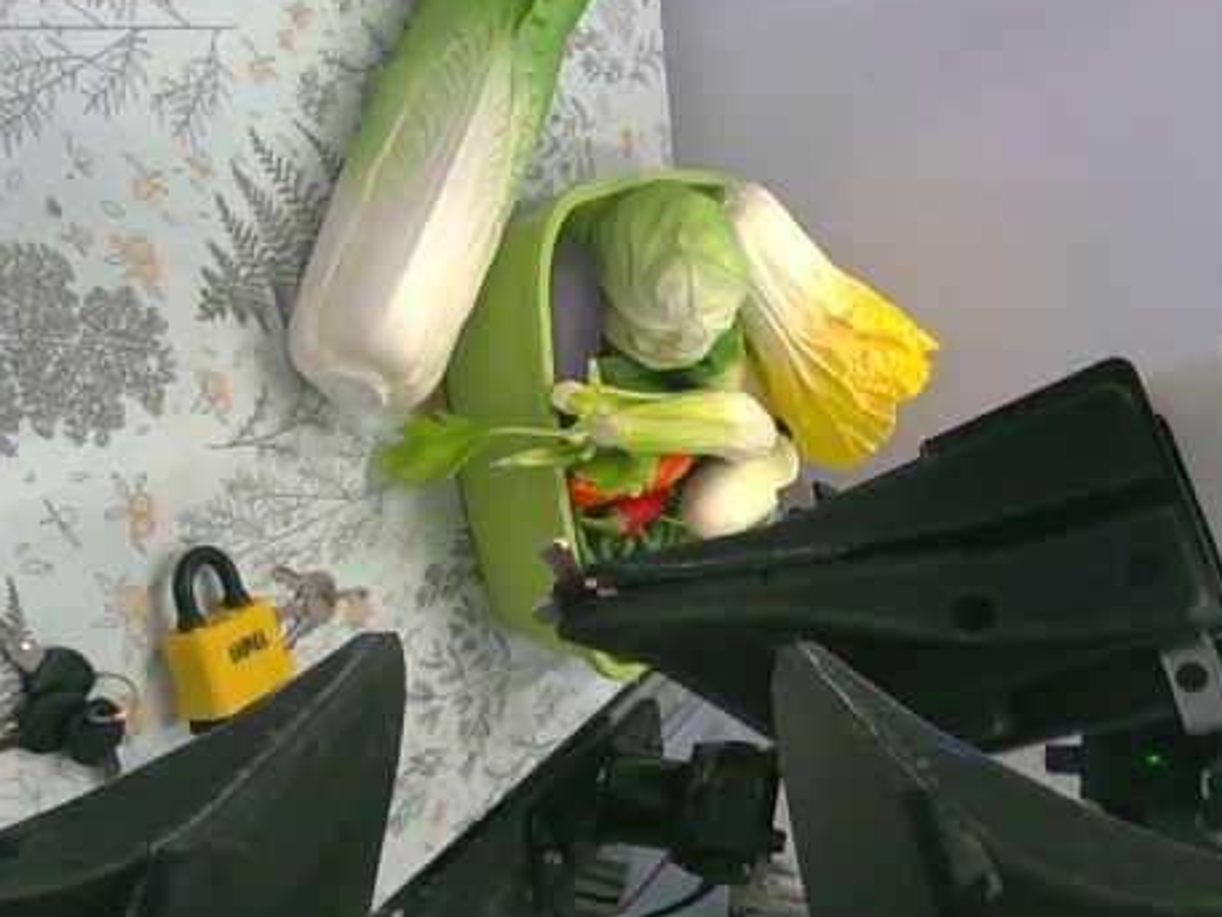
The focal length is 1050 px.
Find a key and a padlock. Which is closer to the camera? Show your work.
Key: pixel (49, 669), depth ≈ 35.7 cm
Padlock: pixel (228, 661), depth ≈ 40.0 cm
Comparison: 35.7 < 40.0
Answer: key
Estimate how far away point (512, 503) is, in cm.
55.1
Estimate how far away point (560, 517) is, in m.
0.53
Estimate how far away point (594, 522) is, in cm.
59.7
